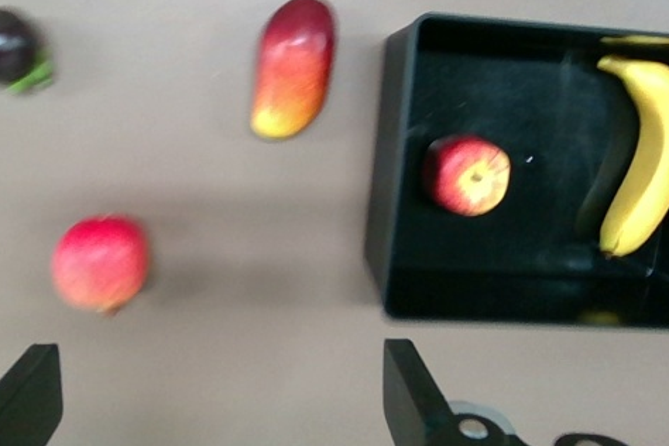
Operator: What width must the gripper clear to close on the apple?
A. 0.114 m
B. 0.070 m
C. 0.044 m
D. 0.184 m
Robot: B
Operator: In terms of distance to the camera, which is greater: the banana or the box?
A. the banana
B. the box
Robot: A
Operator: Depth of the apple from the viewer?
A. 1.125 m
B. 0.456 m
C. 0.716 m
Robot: B
